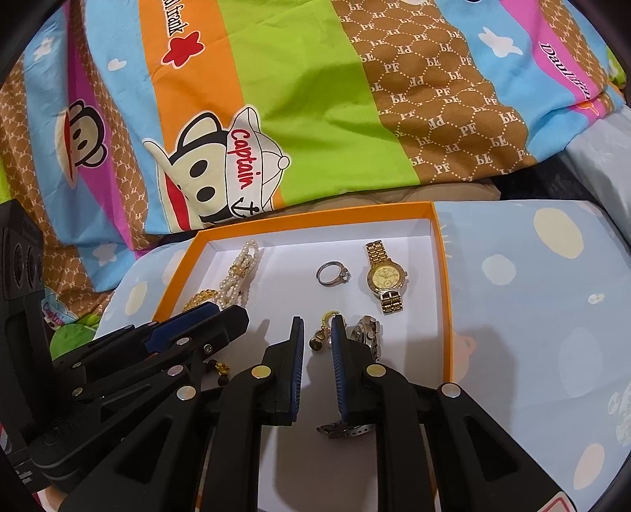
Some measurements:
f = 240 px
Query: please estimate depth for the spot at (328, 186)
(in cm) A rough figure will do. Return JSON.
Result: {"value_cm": 26}
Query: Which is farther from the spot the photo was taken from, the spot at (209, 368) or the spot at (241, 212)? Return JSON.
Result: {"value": "spot at (241, 212)"}
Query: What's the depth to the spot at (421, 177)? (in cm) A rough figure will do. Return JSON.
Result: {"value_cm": 23}
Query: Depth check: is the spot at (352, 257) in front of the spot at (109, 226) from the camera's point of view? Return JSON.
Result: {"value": true}
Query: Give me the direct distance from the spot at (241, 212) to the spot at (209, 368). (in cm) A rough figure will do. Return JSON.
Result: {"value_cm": 19}
